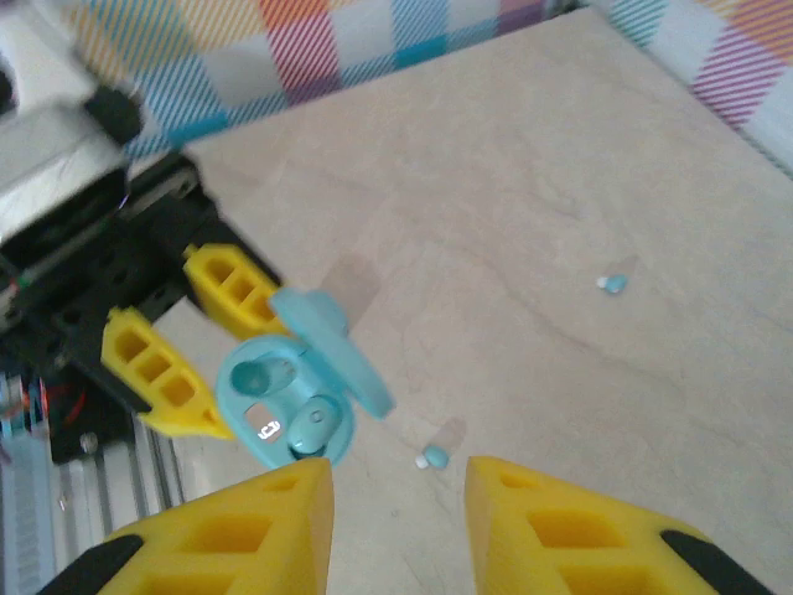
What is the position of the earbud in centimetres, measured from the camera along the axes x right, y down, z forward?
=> -2.8, 4.7, 17.7
